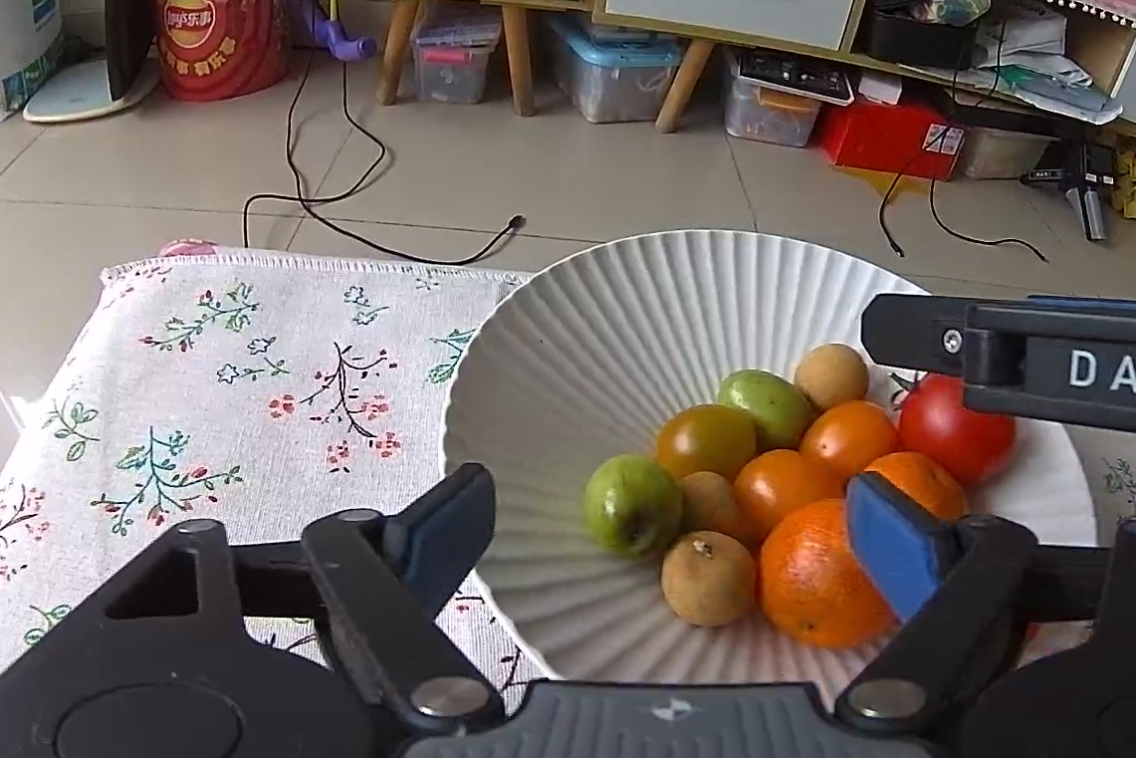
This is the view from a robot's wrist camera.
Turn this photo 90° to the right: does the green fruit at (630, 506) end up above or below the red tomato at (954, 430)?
Above
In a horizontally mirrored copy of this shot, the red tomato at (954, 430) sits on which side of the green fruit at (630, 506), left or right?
Left
